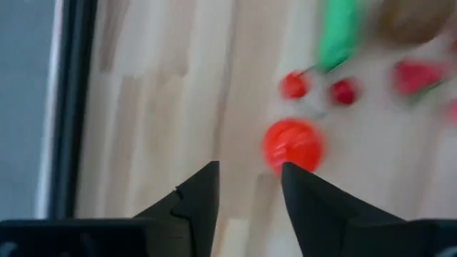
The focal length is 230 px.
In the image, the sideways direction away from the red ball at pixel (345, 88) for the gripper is left.
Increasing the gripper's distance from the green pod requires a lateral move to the left.
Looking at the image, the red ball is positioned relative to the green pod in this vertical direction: down.
